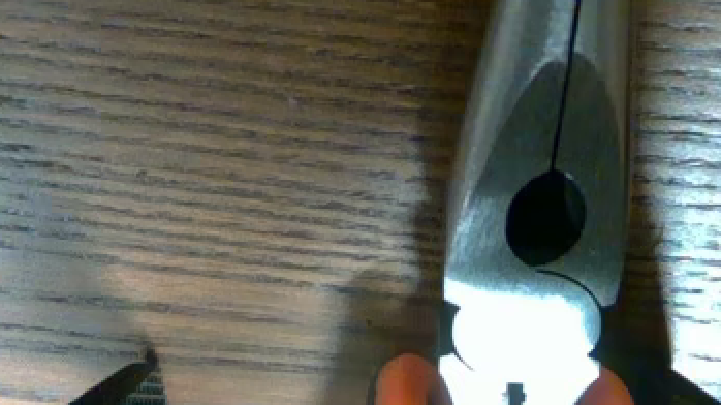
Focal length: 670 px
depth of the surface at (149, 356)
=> By my estimate, the surface at (149, 356) is 3.9 in from the camera.
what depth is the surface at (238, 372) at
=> The z-distance from the camera to the surface at (238, 372) is 3.9 in.
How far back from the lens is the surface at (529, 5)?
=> The depth at the surface at (529, 5) is 2.3 in.
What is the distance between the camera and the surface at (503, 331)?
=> The distance between the lens and the surface at (503, 331) is 2.9 in.
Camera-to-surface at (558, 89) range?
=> From the lens, the surface at (558, 89) is about 2.4 in away.
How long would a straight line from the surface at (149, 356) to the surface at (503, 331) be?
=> The surface at (149, 356) and the surface at (503, 331) sit about 2.1 in from each other.
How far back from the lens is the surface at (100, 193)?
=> The camera sees the surface at (100, 193) at a depth of 3.3 in.
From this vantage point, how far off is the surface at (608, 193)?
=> The surface at (608, 193) has a depth from the camera of 2.6 in.
